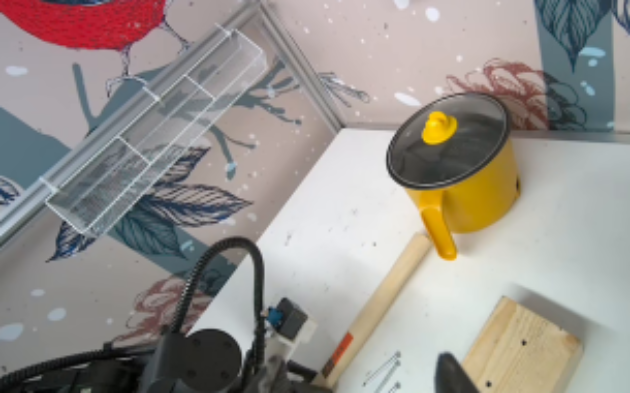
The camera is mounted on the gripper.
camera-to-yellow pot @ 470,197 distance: 37.0 centimetres
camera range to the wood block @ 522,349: 28.4 centimetres
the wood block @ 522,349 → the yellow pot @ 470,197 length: 16.7 centimetres
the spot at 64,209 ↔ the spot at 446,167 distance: 61.7 centimetres
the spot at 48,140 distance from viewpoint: 61.4 centimetres
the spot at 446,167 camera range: 36.8 centimetres
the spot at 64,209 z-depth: 58.4 centimetres
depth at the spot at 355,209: 62.8 centimetres
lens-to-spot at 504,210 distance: 40.6 centimetres
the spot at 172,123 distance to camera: 66.9 centimetres
